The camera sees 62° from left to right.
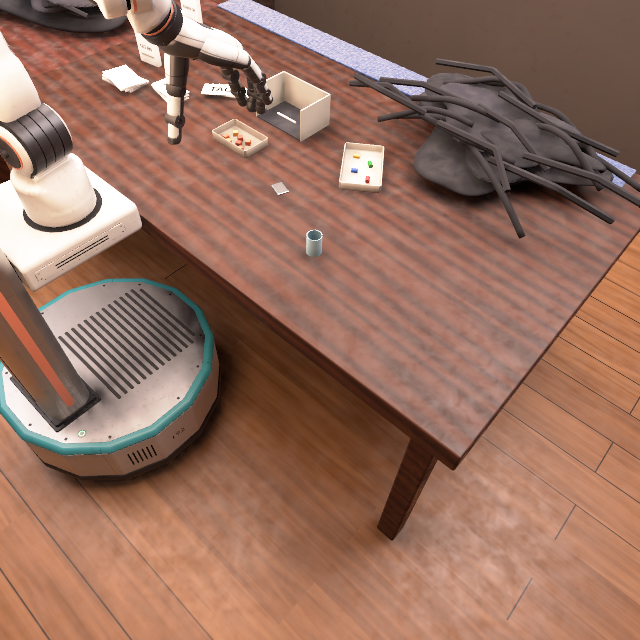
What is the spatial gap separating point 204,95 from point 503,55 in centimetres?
154.2

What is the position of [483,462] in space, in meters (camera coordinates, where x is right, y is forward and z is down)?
(0.523, 1.696, 0.456)

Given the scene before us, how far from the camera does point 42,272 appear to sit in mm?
1128

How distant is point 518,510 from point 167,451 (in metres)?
1.068

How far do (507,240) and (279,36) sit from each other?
1.195 meters

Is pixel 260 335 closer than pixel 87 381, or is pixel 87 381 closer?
pixel 87 381

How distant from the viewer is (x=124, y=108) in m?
1.588

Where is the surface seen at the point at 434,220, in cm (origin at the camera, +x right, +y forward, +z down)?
(28.6, 132.3, -24.8)

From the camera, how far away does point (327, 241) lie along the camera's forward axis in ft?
4.148

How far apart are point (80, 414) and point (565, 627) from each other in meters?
1.433

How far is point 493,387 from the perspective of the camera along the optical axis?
1.029 meters

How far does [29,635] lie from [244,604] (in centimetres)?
55.1

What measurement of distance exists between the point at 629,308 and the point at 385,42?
1.837 metres

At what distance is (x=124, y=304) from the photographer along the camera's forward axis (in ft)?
5.623

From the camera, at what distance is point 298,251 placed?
4.070 feet

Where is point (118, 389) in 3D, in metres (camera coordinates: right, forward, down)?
(-0.579, 1.522, 0.200)

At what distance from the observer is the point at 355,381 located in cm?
103.7

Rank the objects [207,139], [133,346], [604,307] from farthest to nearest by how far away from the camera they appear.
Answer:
[604,307] → [133,346] → [207,139]

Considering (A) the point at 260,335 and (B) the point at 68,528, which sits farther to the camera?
(A) the point at 260,335

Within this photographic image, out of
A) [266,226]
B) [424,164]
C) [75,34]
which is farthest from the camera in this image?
[75,34]

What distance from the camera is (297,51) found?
1.841 metres

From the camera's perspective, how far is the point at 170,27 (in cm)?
72.9

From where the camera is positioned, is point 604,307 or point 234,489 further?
point 604,307
